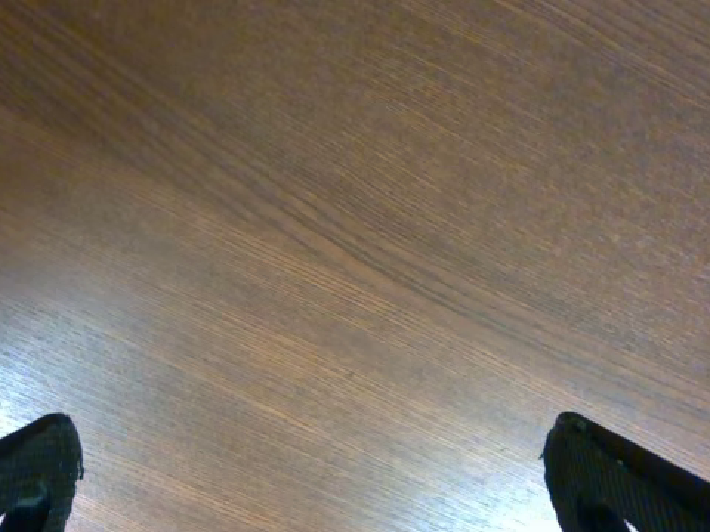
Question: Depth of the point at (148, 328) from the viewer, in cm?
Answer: Roughly 28.2 cm

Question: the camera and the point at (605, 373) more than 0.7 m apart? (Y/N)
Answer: N

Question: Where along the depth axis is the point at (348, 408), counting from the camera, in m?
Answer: Roughly 0.297 m

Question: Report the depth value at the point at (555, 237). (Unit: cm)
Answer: Roughly 28.7 cm

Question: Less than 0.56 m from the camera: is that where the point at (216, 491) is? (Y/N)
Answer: Y

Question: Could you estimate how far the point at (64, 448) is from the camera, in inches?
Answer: Roughly 3.4 in

